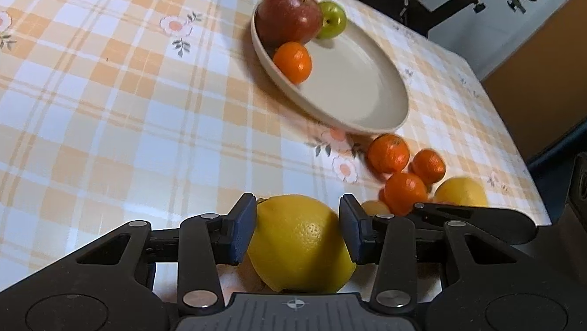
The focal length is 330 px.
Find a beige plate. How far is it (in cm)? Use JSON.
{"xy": [355, 89], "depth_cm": 35.7}
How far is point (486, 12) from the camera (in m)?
1.286
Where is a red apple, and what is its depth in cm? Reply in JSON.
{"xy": [289, 14], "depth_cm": 28.3}
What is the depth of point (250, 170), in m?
0.229
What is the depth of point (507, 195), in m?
0.429
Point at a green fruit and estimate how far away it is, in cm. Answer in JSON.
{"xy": [333, 14], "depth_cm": 35.7}
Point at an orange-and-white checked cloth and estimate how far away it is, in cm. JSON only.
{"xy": [114, 93], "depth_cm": 20.3}
